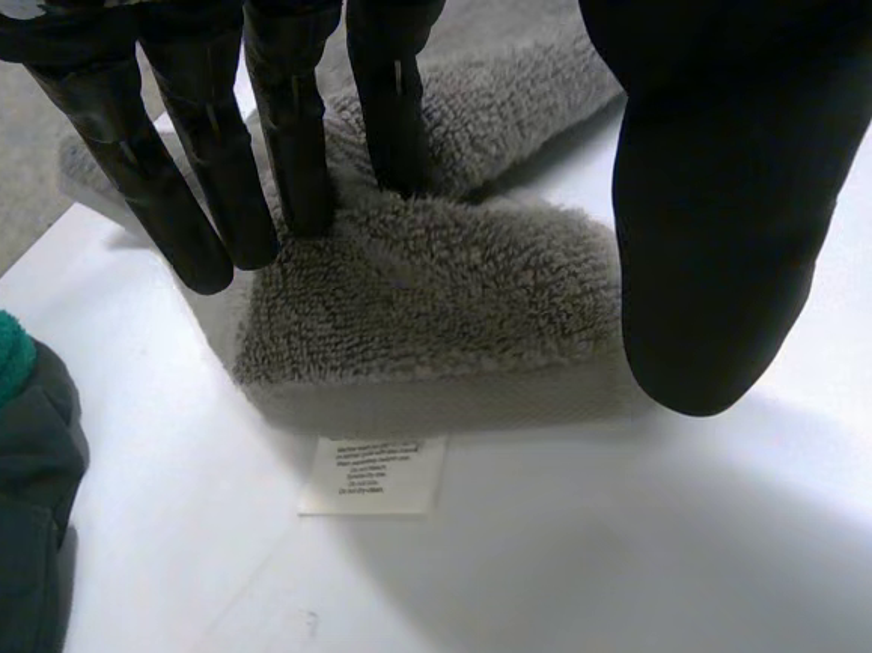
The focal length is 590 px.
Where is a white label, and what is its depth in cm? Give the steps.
Position in the image: (375, 473)
Edges: (371, 441), (371, 515)
Apparent size = 515 - 441 = 74 px
True size: about 2.3 cm
Distance from the camera = focal length * true size / apparent size = 590 * 2.3 / 74 = 18.3 cm
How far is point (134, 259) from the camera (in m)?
0.379
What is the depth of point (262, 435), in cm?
20.5
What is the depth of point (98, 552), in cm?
20.9
